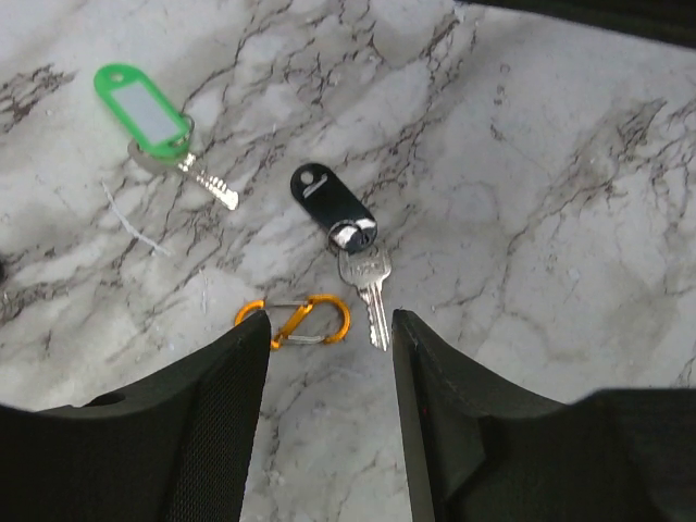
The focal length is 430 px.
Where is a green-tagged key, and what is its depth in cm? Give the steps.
Location: (134, 98)
Edges: (103, 67), (181, 154)
Span in the image = sqrt((181 - 103)**2 + (154 - 67)**2) = 117 px
Actual span ~ 5.1 cm
Depth = focal length * actual span / span in the image = 430 * 5.1 / 117 = 18.7 cm
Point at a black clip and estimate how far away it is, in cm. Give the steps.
Location: (322, 195)
Edges: (299, 169), (369, 246)
Span in the image = sqrt((369 - 299)**2 + (246 - 169)**2) = 104 px
Actual span ~ 4.8 cm
Depth = focal length * actual span / span in the image = 430 * 4.8 / 104 = 19.8 cm
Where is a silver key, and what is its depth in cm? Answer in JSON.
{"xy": [365, 269], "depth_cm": 20.2}
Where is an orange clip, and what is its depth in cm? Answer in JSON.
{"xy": [284, 336], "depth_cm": 19.2}
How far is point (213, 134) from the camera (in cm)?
19.3
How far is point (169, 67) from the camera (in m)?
0.191
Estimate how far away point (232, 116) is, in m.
0.195
